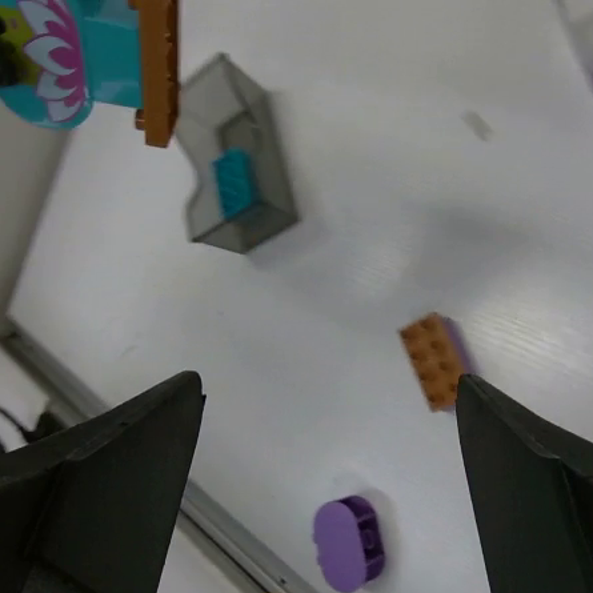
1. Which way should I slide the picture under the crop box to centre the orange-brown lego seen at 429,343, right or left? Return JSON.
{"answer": "left"}
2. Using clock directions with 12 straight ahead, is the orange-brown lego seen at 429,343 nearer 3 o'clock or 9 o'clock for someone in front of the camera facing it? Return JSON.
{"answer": "9 o'clock"}
